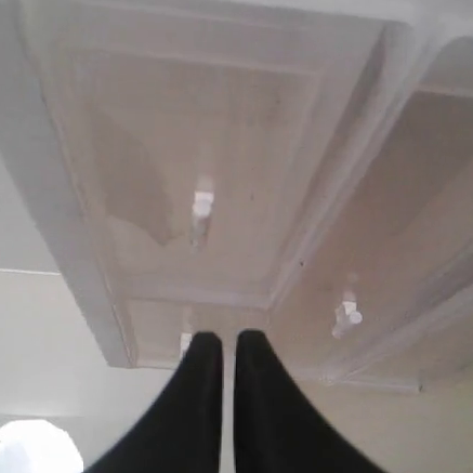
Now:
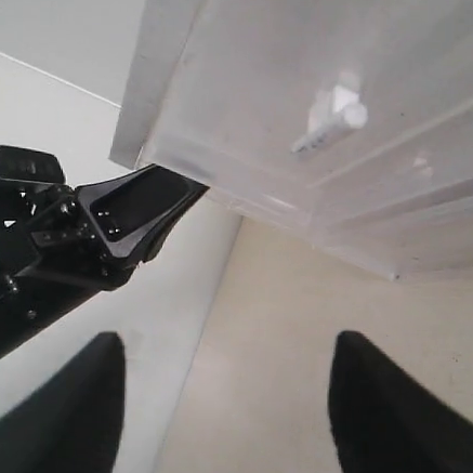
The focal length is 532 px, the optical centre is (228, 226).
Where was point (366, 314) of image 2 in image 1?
[409, 433]
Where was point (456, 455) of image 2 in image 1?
on the gripper
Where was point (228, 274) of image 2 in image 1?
hidden
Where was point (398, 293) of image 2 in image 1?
[428, 405]
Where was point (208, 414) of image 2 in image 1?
out of view
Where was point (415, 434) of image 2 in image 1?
on the gripper
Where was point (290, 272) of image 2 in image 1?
[337, 398]
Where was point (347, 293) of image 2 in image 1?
[389, 413]
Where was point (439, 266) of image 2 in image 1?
[449, 370]
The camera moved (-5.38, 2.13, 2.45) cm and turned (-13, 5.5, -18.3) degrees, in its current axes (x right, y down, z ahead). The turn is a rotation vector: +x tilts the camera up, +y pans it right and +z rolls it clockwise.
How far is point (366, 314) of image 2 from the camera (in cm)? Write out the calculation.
In image 1: (409, 433)
Lens distortion: small
With the camera's turn undone = (409, 433) rotated by (13, -5.5, 18.3) degrees = (295, 336)
Shift in x = 295 − 366 = -71 px
Pixels from centre = 295 − 228 = 67 px
Depth = (focal length × move right − pixels from centre × move ahead) / shift = (532 × (-5.38) − 67 × 2.45) / (-71) = (-2862.16 − 164.15) / (-71) = -3026.31 / (-71) = 42.6 cm
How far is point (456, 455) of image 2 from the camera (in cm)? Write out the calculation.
In image 1: it moves with the camera, so can't triangulate
Estimated depth ≈ 7.1 cm
